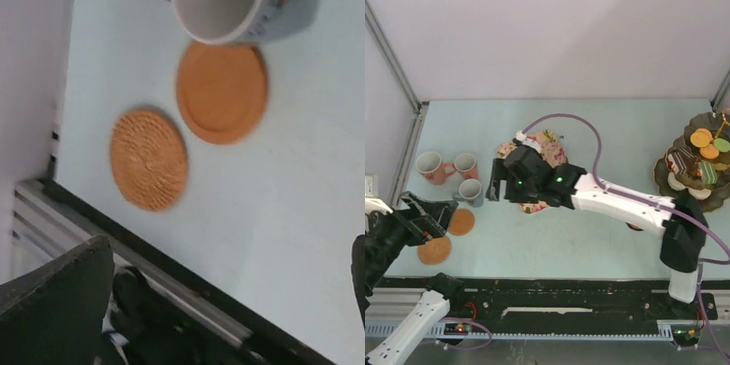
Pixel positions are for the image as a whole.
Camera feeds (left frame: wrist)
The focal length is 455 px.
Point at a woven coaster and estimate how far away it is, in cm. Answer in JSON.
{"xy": [147, 160], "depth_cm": 42.5}
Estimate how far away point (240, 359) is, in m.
0.398
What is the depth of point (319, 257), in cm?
34.4
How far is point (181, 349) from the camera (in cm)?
40.4
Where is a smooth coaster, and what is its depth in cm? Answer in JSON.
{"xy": [221, 91], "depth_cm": 36.3}
